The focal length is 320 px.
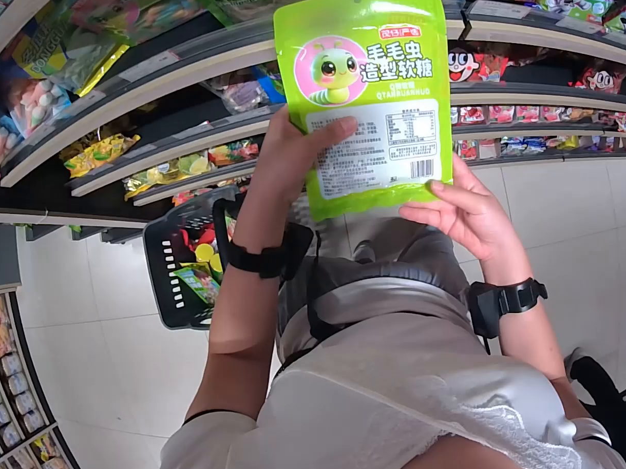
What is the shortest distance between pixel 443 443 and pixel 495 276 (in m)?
0.236

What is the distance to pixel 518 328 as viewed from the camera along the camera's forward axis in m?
0.310

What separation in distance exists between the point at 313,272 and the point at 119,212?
2.948 feet

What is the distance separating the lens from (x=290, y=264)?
1.326ft

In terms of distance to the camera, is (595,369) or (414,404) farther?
(595,369)

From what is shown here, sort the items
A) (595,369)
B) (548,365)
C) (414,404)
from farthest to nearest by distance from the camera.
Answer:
1. (595,369)
2. (548,365)
3. (414,404)

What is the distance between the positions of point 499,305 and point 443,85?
10.19 inches

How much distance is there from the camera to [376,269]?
0.437 meters

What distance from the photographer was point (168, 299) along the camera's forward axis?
102.2cm

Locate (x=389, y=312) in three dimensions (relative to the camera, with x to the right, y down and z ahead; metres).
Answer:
(0.090, 0.093, 0.363)

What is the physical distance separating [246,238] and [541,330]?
1.199 ft

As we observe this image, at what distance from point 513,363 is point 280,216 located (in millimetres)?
274

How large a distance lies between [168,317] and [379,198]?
0.925 m

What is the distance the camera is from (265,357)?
0.355 m

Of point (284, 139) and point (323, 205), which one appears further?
point (323, 205)

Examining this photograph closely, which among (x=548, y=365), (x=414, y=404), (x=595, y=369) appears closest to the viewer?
(x=414, y=404)

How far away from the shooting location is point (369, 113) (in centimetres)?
30.4

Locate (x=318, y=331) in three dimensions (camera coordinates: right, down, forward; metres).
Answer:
(0.005, 0.119, 0.376)

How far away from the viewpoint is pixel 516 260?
0.313 metres

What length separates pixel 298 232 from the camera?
1.350ft

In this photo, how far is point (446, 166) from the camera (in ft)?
1.095

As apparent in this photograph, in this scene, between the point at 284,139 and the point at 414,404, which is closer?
the point at 414,404

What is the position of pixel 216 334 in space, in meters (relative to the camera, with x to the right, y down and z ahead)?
(-0.120, 0.119, 0.359)
